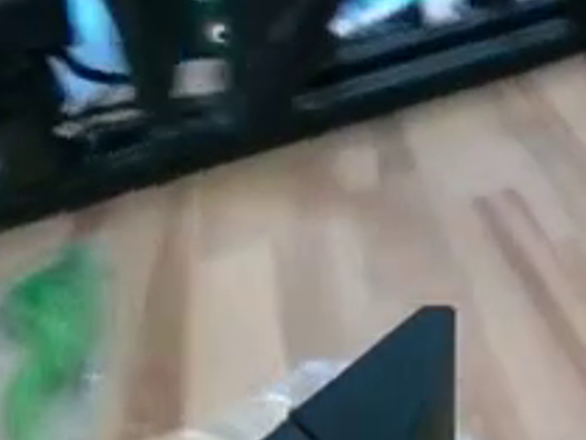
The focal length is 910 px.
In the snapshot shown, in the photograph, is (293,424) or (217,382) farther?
(217,382)

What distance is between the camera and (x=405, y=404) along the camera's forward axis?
0.251ft

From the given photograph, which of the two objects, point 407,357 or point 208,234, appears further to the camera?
point 208,234

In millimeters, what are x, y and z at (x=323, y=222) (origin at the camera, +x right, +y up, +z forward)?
(18, -1, 495)

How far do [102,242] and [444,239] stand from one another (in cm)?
20.8

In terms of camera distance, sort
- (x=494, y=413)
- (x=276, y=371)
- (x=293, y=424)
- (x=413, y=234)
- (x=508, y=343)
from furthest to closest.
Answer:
(x=413, y=234), (x=276, y=371), (x=508, y=343), (x=494, y=413), (x=293, y=424)

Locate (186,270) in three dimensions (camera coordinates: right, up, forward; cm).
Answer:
(-5.3, -2.6, 50.1)

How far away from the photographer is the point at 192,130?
23.08 inches

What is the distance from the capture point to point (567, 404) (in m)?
0.34

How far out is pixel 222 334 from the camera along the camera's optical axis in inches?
17.49

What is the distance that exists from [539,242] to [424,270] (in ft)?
0.19

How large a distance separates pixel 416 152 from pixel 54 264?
20.5 cm

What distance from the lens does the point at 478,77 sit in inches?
22.32

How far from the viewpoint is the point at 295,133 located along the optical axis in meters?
0.58

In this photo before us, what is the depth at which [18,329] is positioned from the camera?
1.607 ft

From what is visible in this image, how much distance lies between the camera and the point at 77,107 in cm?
60.3

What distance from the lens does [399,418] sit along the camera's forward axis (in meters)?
0.07

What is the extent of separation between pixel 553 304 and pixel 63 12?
13.21 inches

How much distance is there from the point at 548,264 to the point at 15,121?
331mm

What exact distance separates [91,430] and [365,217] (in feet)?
0.56

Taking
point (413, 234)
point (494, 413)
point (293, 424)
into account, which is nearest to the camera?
point (293, 424)

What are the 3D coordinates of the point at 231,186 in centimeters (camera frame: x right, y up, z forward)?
(-3.4, 2.0, 55.9)

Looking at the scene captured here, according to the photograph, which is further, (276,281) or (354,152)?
(354,152)
